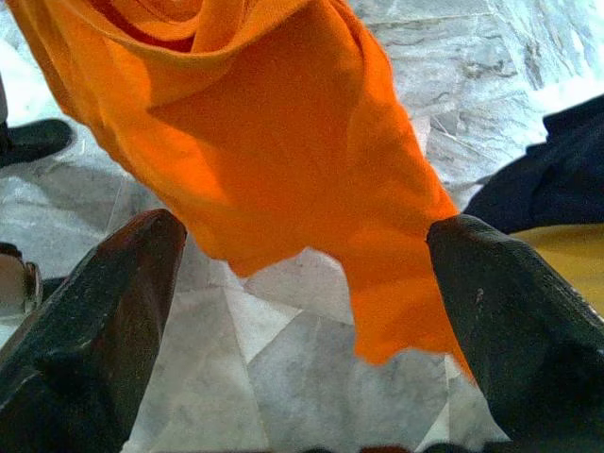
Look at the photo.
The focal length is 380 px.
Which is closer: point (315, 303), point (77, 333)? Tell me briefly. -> Pretty sure it's point (77, 333).
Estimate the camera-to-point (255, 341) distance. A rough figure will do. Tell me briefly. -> Maybe 854 mm.
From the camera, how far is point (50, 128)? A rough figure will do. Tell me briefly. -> That's 752 mm.
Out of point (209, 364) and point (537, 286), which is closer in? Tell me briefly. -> Point (537, 286) is closer.
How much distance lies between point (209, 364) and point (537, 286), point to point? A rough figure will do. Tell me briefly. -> About 841 mm.
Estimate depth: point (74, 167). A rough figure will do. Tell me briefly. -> Depth: 776 mm.
